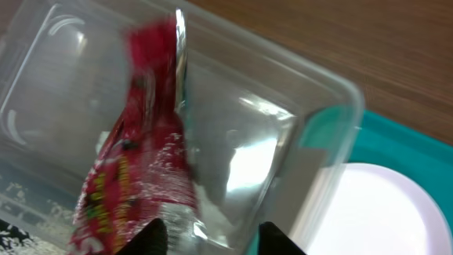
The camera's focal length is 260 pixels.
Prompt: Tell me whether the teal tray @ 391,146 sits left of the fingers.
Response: no

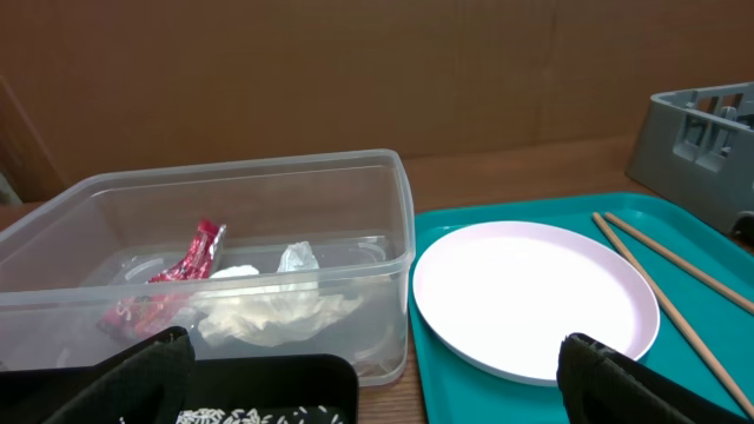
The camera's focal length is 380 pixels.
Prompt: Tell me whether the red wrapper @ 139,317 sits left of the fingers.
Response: yes

